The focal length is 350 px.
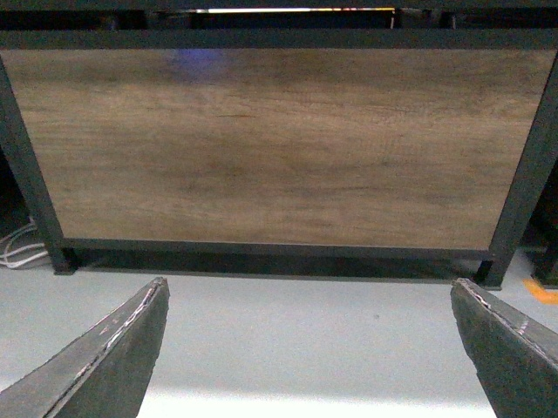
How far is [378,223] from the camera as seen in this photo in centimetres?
73.9

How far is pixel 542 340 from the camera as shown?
0.236 feet

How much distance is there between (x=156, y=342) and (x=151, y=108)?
620 mm

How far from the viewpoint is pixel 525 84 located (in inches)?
22.80

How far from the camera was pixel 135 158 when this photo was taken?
0.686 m

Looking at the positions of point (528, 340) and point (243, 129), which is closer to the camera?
point (528, 340)

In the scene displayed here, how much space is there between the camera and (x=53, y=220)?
78.6 centimetres

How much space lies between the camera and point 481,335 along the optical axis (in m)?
0.086

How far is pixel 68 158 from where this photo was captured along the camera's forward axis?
696 millimetres

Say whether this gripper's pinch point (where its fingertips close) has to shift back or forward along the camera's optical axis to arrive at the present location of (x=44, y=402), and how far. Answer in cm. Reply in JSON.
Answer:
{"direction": "back", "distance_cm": 4.2}

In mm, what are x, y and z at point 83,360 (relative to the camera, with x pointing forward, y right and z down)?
(67, -38, 29)

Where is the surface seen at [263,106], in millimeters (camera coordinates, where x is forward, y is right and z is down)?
(619, -27, -190)

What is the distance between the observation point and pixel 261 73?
59.0 centimetres

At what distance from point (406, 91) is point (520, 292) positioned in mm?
579

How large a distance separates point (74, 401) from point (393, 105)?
0.634m

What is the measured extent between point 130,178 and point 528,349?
29.13 inches

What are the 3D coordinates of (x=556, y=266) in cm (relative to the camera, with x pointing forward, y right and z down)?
(82.0, 66.3, 12.6)

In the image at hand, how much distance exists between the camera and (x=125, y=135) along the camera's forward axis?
0.662 meters

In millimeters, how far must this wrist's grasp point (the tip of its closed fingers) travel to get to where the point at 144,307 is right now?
44

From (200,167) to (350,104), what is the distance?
1.020 ft

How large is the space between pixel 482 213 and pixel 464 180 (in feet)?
0.312

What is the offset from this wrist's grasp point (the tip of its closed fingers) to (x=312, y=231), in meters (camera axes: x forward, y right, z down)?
(0.659, 0.066, 0.017)

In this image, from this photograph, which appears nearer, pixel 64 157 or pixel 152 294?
pixel 152 294

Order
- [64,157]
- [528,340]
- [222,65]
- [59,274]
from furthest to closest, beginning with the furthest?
[59,274]
[64,157]
[222,65]
[528,340]

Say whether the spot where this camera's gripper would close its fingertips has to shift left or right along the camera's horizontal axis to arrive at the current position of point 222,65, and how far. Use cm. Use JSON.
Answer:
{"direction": "left", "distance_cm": 10.3}

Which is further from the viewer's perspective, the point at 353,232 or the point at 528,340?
the point at 353,232

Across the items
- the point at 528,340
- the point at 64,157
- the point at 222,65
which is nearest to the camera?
the point at 528,340
